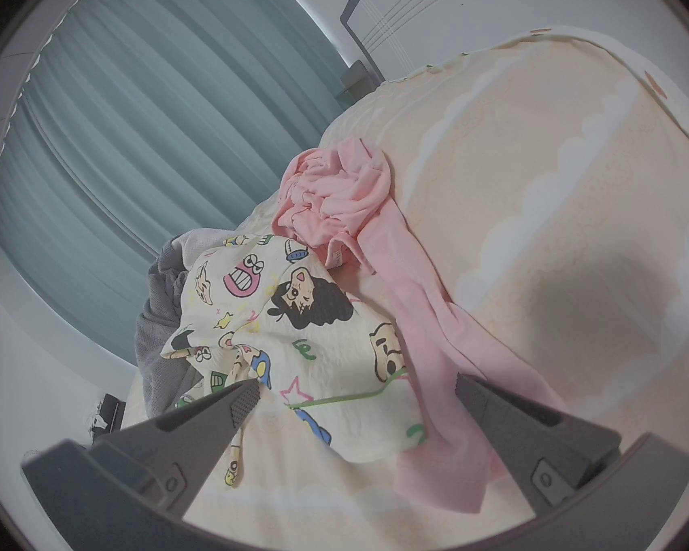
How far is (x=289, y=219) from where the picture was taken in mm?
216

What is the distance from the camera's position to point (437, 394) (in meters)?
0.09

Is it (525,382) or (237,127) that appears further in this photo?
(237,127)

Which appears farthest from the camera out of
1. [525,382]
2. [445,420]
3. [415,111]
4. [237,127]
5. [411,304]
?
[237,127]

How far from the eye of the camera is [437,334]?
10.1cm

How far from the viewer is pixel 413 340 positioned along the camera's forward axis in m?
0.11

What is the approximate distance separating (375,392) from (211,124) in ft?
4.53

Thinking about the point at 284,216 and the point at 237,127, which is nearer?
the point at 284,216

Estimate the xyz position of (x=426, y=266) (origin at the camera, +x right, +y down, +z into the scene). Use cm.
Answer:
(4.7, -0.5, 11.4)

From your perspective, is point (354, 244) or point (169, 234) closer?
point (354, 244)

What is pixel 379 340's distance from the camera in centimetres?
12.7

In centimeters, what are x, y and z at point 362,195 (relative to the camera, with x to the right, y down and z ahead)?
(1.3, -6.1, 15.2)

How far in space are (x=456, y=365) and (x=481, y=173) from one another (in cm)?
9.5

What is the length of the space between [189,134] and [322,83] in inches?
31.79

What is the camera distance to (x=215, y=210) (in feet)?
3.73

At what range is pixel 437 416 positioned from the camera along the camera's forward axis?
0.09m

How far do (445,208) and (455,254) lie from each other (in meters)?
0.03

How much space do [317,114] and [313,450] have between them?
143.6cm

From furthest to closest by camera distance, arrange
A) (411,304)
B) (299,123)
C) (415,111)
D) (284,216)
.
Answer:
1. (299,123)
2. (284,216)
3. (415,111)
4. (411,304)

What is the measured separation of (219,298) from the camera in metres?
0.19

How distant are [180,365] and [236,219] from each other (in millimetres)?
1195

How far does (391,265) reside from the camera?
129 millimetres

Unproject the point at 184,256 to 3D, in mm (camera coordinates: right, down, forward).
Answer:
(-274, -32, 306)
